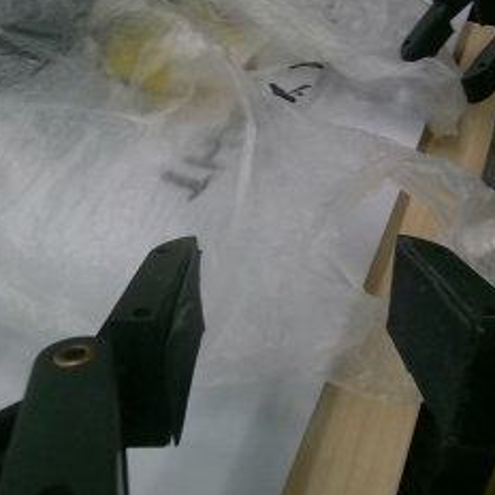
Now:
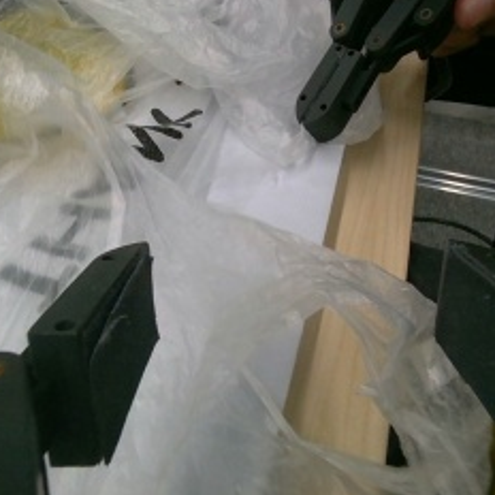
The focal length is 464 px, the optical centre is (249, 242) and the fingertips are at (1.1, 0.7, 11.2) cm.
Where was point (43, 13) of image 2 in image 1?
[197, 7]
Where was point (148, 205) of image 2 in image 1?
[275, 127]
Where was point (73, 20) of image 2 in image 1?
[217, 16]
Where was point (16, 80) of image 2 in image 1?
[185, 36]
